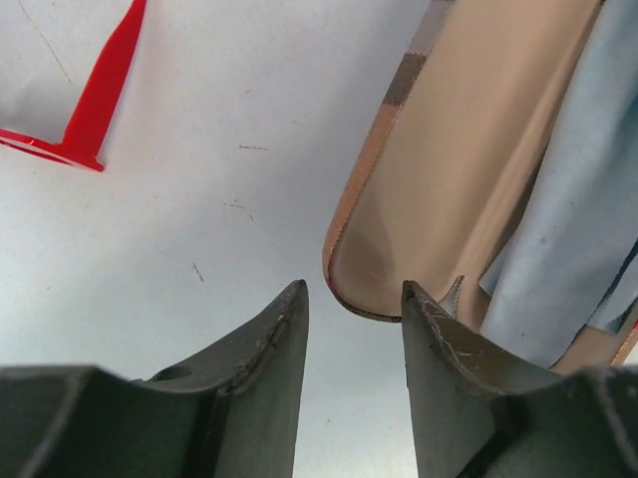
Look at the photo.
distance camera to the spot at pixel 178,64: 223 millimetres.
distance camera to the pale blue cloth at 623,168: 140 millimetres.
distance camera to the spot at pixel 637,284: 136 millimetres.
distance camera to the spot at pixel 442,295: 164 millimetres.
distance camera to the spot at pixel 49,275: 256 millimetres.
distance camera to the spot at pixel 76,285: 249 millimetres.
